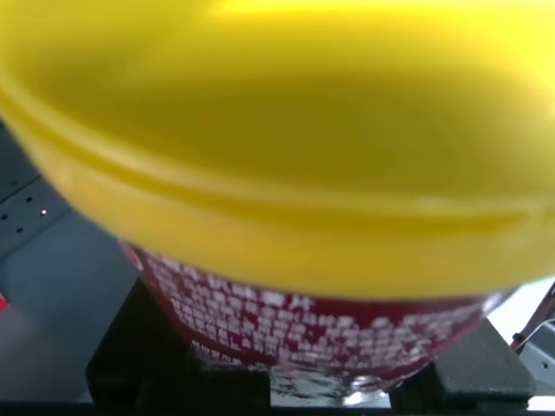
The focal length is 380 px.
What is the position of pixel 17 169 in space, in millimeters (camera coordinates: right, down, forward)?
(-218, -33, 302)

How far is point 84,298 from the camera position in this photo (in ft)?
1.088

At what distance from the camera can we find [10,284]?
32.8 centimetres

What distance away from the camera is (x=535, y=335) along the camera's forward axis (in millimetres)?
429

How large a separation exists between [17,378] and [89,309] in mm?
75

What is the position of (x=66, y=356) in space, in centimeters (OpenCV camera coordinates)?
(-18.0, 12.7, 30.7)

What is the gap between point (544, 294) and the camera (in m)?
0.473

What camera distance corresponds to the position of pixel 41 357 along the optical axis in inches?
11.97

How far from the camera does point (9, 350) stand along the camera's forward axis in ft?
0.995

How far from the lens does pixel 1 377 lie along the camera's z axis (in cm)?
29.3

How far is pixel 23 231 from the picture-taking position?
33.9 centimetres

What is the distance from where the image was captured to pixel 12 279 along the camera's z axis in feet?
1.083

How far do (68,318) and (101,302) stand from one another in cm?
3.0

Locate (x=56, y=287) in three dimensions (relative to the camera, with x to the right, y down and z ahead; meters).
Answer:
(-0.204, 0.073, 0.333)
